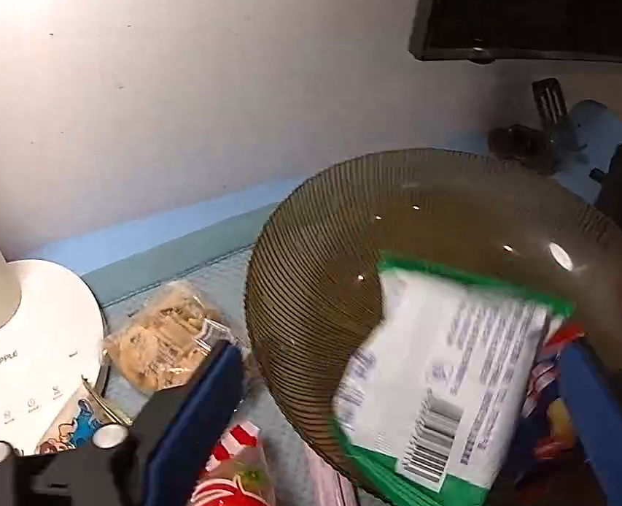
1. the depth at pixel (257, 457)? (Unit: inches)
About 7.8 in.
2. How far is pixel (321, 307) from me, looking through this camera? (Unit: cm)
About 27.0 cm.
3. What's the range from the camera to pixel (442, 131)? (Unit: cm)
About 47.4 cm.
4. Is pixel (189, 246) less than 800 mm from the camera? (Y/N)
Y.
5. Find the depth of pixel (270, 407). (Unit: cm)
About 25.8 cm.
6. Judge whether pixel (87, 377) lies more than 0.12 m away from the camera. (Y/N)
Y.
